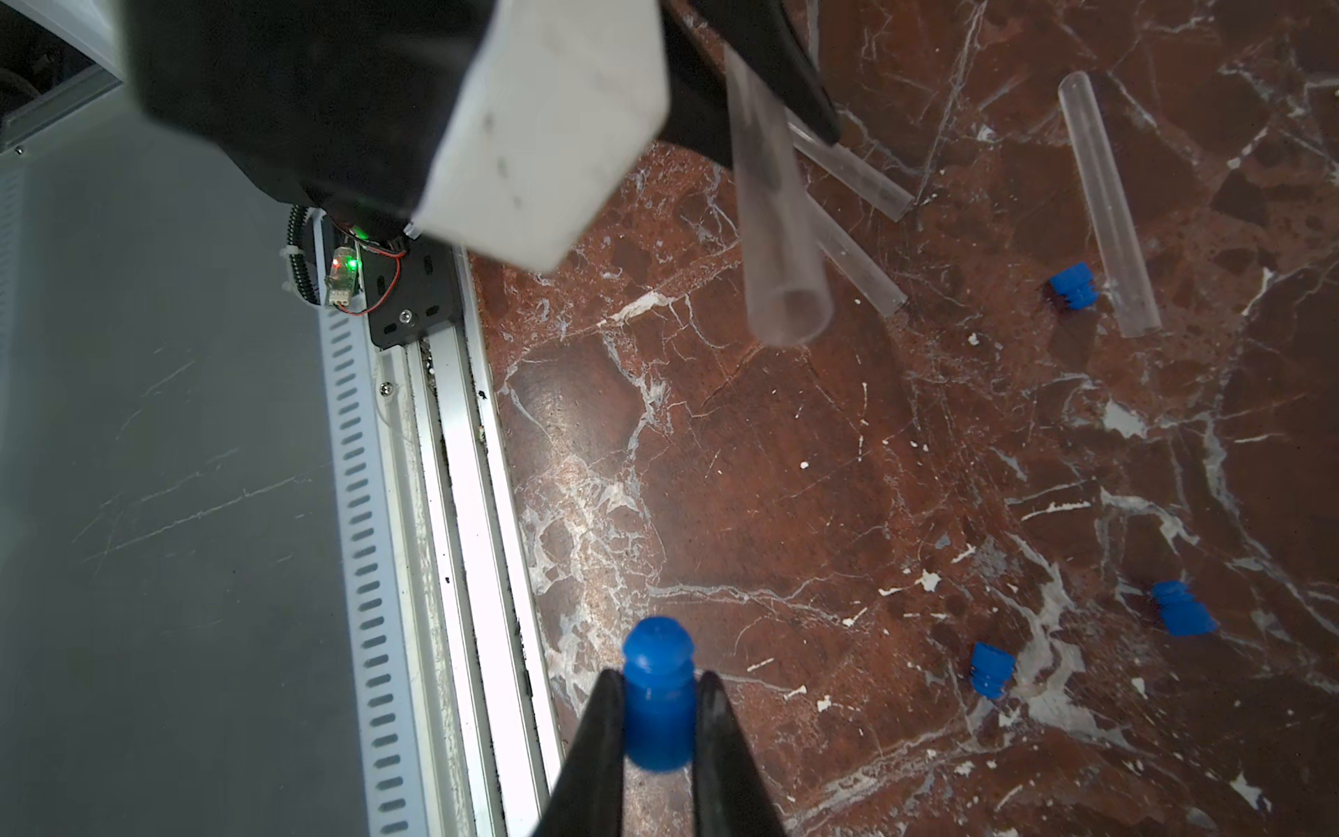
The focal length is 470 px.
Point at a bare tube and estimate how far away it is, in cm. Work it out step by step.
Position in the image: (1109, 210)
Edges: (1069, 75), (1142, 333)
Span in the image = √((1142 - 1069)² + (333 - 75)²) = 268 px
Real span ≈ 15.2 cm
Distance = focal length · real span / span in the image = 470 · 15.2 / 268 = 26.7 cm
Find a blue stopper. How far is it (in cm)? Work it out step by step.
Position in the image: (657, 710)
Edges: (625, 695), (695, 693)
Span in the image = √((695 - 625)² + (695 - 693)²) = 70 px
Real span ≈ 1.3 cm
Distance = focal length · real span / span in the image = 470 · 1.3 / 70 = 8.7 cm
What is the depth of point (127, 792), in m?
0.328
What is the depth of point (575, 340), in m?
0.319
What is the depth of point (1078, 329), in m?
0.254
